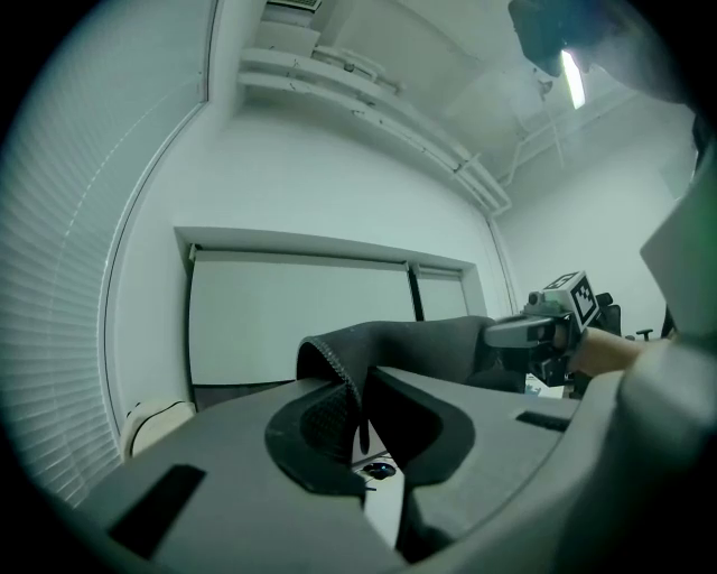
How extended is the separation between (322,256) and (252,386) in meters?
0.721

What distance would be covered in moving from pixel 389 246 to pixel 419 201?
669mm

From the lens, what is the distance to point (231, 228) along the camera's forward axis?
0.605 metres

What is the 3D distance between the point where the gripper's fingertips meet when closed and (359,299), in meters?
0.854

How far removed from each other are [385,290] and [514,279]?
2347 mm

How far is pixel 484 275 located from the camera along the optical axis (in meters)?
1.561

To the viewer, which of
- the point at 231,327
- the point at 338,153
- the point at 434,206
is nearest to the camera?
the point at 231,327

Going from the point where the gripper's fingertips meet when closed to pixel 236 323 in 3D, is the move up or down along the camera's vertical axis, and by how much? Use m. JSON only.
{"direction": "down", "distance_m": 0.124}

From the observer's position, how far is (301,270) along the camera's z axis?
85.7 centimetres

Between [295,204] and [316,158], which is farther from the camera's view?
[316,158]

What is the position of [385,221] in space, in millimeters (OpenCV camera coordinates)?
(173, -398, 1034)

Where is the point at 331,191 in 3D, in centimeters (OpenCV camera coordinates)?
(-16.0, -53.8, 90.4)

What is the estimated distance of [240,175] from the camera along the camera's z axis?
2.215ft

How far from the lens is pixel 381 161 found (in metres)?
1.247

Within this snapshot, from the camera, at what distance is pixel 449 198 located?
1668 mm

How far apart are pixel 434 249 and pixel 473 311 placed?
847mm

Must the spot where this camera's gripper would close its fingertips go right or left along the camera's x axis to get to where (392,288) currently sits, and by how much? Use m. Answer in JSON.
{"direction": "right", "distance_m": 0.215}

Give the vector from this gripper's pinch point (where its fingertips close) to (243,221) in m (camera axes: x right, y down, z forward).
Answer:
(-0.511, -0.327, 0.525)

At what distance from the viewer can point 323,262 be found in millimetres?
923

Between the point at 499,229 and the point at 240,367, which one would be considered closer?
the point at 240,367

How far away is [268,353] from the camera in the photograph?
68.4 cm

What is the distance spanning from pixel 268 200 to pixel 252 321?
578mm

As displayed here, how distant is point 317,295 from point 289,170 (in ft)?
2.368

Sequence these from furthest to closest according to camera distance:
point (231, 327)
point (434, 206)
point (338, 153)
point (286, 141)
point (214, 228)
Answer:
1. point (434, 206)
2. point (338, 153)
3. point (286, 141)
4. point (231, 327)
5. point (214, 228)

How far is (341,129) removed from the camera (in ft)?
3.820

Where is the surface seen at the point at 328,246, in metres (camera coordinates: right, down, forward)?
(-0.159, -0.202, 0.883)

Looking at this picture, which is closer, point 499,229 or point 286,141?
point 286,141
